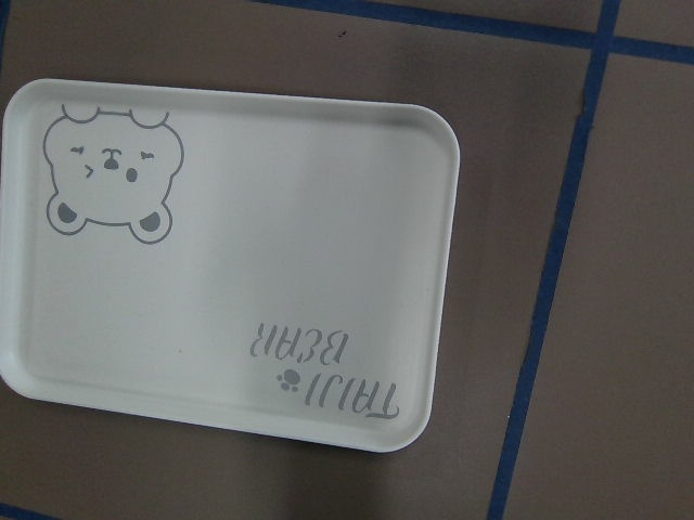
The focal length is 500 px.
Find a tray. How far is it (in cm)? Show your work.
Pixel: (222, 259)
Endpoints: (207, 425), (235, 93)
Span in the image = sqrt((235 - 207)^2 + (425 - 93)^2) = 333 px
True span ≈ 22.4 cm
Distance = focal length * true span / span in the image = 500 * 22.4 / 333 = 33.6 cm
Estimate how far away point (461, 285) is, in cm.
32.3
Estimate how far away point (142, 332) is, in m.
0.350
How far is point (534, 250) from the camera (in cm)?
31.7
